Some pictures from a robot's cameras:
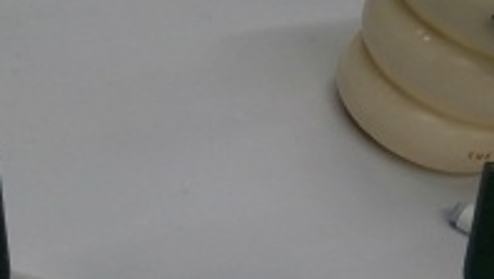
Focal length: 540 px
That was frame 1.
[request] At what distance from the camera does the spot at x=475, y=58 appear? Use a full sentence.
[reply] The spot at x=475, y=58 lies at roughly 23.2 cm from the camera.
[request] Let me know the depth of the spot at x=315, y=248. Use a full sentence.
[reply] Looking through the camera, the spot at x=315, y=248 is about 22.2 cm away.
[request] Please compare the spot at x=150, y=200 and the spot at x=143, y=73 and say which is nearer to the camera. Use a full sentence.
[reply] Out of the spot at x=150, y=200 and the spot at x=143, y=73, closest to the camera is the spot at x=150, y=200.
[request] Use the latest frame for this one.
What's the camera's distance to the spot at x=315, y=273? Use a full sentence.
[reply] The spot at x=315, y=273 lies at roughly 21.3 cm from the camera.
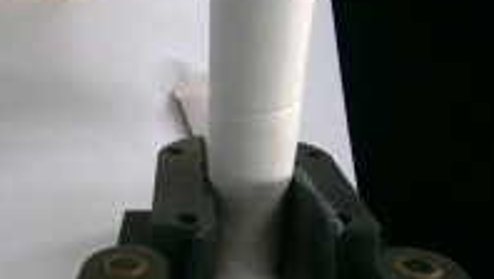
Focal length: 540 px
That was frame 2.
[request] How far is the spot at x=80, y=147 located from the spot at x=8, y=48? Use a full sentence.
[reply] The estimated distance from the spot at x=8, y=48 to the spot at x=80, y=147 is 4.0 cm.
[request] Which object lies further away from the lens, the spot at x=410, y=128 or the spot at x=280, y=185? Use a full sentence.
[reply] For the spot at x=410, y=128 versus the spot at x=280, y=185, the deeper object is the spot at x=410, y=128.
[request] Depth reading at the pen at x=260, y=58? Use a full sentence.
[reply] The distance from the camera to the pen at x=260, y=58 is 8.4 cm.
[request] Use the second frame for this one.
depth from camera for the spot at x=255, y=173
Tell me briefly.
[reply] The spot at x=255, y=173 is at a depth of 9.3 cm.
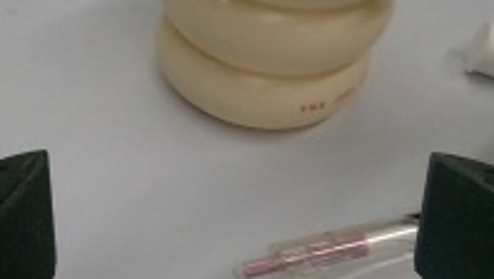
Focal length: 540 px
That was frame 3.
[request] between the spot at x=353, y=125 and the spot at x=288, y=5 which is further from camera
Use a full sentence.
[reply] Looking at the spot at x=353, y=125 and the spot at x=288, y=5, the one further back is the spot at x=353, y=125.
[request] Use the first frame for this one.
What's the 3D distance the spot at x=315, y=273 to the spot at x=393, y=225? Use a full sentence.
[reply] Taking depth into account, the spot at x=315, y=273 and the spot at x=393, y=225 are 5.0 cm apart.
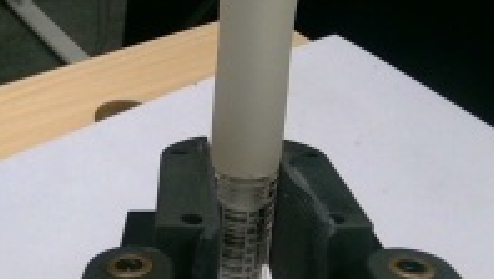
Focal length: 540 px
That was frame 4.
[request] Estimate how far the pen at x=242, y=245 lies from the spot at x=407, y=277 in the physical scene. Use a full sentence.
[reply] As the crow flies, the spot at x=407, y=277 to the pen at x=242, y=245 is 3.3 cm.
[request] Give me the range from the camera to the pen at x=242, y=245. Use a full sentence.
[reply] The picture puts the pen at x=242, y=245 at a depth of 9.8 cm.
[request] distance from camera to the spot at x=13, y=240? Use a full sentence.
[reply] The distance from the camera to the spot at x=13, y=240 comes out to 28.3 cm.
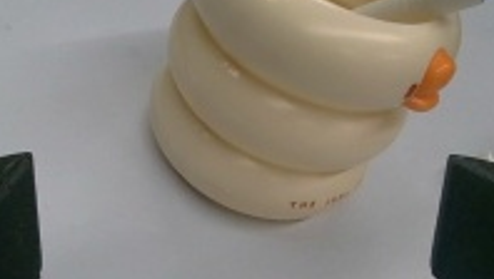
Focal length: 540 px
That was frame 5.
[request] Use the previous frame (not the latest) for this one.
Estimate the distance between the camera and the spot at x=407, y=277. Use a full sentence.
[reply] The z-distance from the camera to the spot at x=407, y=277 is 7.4 cm.
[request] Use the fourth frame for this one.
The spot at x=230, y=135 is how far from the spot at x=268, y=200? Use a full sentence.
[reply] The spot at x=230, y=135 lies at a distance from the spot at x=268, y=200 of about 1.4 cm.
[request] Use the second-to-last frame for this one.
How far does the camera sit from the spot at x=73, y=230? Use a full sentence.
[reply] From where the picture was taken, the spot at x=73, y=230 is about 29.8 cm away.
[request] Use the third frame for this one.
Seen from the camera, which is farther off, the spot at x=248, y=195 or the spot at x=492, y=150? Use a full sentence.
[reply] Comparing how far the spot at x=248, y=195 and the spot at x=492, y=150 are from the camera, the farther is the spot at x=492, y=150.
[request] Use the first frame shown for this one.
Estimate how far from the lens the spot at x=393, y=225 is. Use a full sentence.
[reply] The camera is separated from the spot at x=393, y=225 by 24.2 cm.
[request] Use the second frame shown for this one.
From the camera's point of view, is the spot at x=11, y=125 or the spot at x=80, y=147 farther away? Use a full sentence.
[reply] Of the spot at x=80, y=147 and the spot at x=11, y=125, the one with the larger depth is the spot at x=80, y=147.
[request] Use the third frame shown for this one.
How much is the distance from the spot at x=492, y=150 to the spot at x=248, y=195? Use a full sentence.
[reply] Going straight from the spot at x=492, y=150 to the spot at x=248, y=195 covers 12.4 cm.
